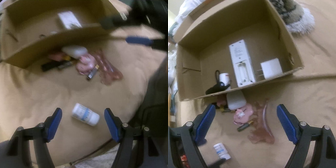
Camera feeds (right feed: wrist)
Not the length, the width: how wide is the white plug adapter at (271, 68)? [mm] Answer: 42 millimeters
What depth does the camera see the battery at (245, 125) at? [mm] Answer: 191 millimeters
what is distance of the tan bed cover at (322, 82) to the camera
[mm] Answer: 154 millimeters
